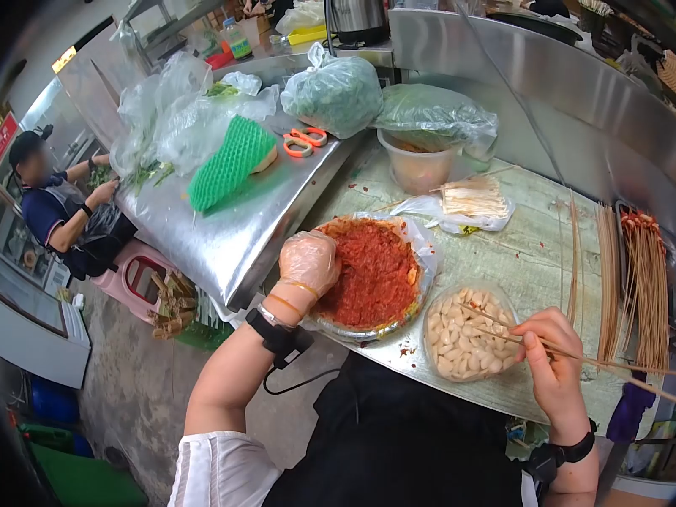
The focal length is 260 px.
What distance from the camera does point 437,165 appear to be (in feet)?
1.459

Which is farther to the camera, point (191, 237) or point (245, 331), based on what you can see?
point (191, 237)

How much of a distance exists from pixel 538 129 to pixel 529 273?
1.082ft

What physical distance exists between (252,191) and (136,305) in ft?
3.586

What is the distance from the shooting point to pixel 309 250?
1.205ft

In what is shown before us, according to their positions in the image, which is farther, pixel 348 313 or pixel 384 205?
pixel 384 205

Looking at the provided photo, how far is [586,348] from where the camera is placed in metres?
0.293

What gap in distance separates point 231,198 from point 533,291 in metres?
0.602

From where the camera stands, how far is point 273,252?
1.478ft

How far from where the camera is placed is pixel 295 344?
0.353 m

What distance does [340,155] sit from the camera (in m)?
0.522

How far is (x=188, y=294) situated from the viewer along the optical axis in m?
0.907

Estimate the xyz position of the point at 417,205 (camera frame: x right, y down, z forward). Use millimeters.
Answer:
(160, -96, 501)

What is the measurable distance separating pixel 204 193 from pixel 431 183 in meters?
0.444

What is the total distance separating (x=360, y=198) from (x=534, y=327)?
0.434m

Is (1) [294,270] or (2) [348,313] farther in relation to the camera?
(2) [348,313]

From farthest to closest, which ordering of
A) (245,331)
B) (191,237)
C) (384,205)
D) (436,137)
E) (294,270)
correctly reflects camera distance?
(384,205), (191,237), (436,137), (294,270), (245,331)

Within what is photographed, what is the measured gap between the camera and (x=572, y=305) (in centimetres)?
33.6

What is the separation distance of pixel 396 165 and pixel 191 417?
1.807 ft

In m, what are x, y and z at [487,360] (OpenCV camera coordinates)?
(0.207, 0.152, 0.300)

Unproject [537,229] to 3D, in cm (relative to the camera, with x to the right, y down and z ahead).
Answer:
(41.3, -5.1, 42.5)

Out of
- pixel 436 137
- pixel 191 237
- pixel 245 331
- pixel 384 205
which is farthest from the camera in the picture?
pixel 384 205

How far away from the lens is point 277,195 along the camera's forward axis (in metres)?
0.453
